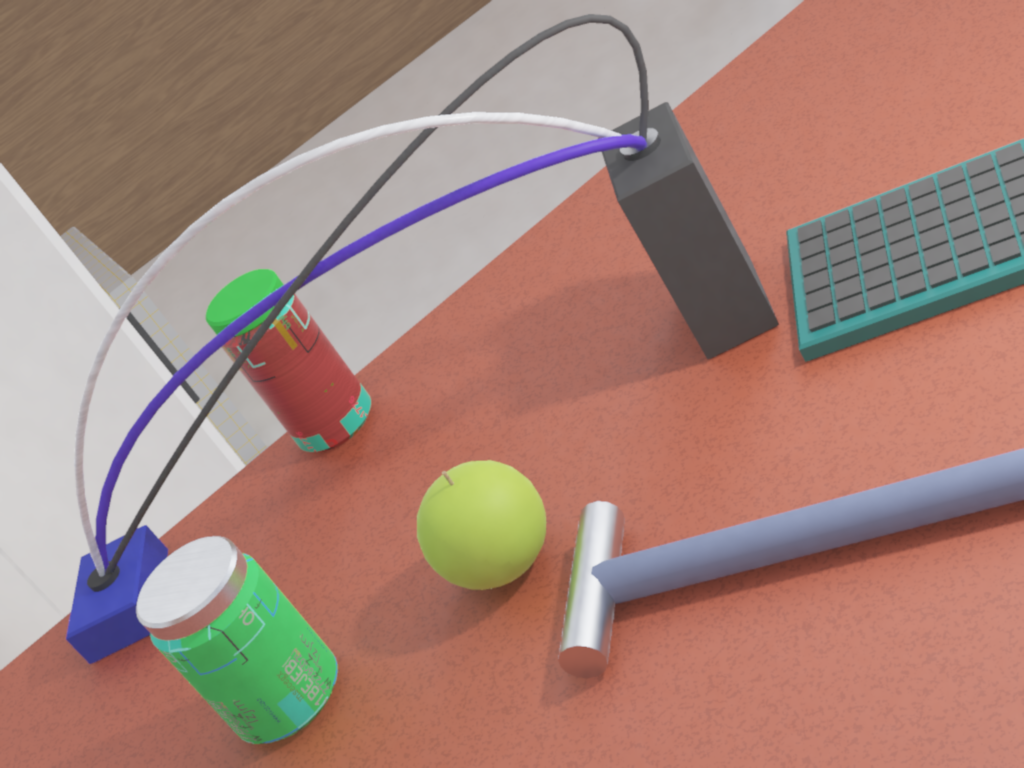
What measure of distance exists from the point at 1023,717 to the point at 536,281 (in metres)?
0.58

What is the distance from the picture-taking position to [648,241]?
102.4 cm

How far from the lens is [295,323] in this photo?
3.843ft

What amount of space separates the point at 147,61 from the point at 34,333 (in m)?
2.23

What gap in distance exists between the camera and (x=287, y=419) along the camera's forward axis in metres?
1.20

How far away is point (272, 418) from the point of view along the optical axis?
3.23m

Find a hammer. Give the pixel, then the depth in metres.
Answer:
(756,545), 0.899 metres

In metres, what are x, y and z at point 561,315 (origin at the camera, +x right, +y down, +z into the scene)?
(0.035, -0.049, 1.205)

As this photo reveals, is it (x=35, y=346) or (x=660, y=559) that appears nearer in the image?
(x=660, y=559)

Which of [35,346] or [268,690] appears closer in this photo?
[268,690]

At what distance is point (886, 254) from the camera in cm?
104.0

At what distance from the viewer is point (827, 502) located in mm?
891

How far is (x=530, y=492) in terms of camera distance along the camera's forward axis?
991 mm

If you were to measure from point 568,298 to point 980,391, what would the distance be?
1.195 ft

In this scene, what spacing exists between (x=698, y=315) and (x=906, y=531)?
230 millimetres

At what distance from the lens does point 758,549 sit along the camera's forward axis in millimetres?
898

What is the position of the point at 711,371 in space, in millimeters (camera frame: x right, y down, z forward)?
(126, -8, 1069)

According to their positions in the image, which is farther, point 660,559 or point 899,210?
point 899,210
